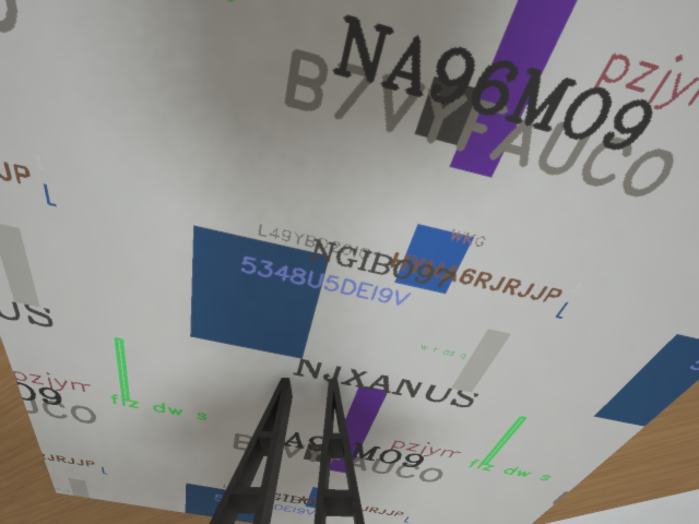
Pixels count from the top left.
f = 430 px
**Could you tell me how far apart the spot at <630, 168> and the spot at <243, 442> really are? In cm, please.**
About 15.1 centimetres

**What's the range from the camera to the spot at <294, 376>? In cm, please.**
About 13.7 centimetres

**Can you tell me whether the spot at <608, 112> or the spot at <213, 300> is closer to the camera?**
The spot at <608, 112>

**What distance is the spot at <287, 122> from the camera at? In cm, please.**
About 8.8 centimetres

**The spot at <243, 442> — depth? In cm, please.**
About 16.1 centimetres

